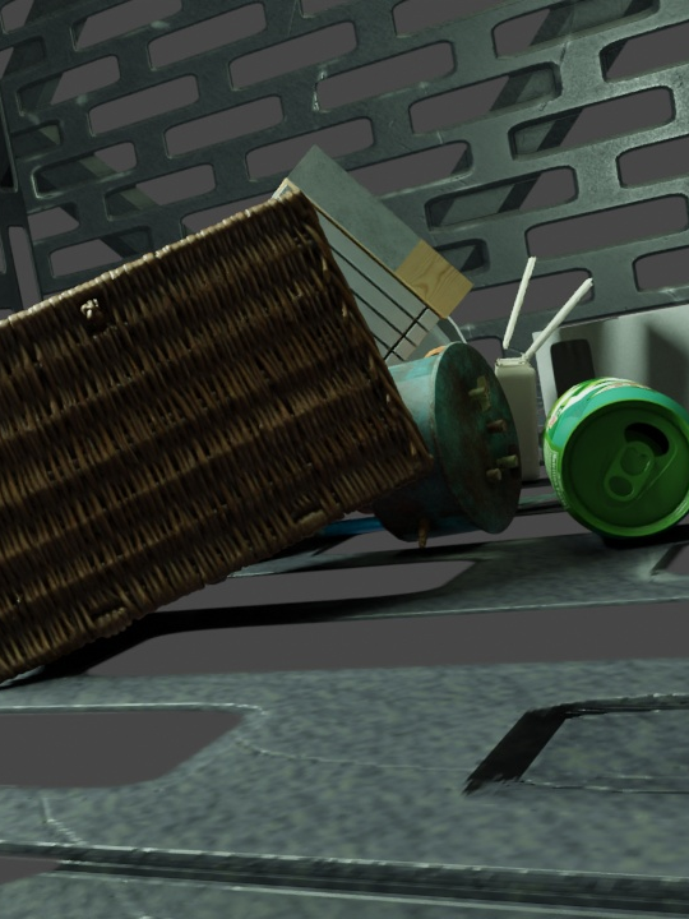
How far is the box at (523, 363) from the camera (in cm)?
97.8
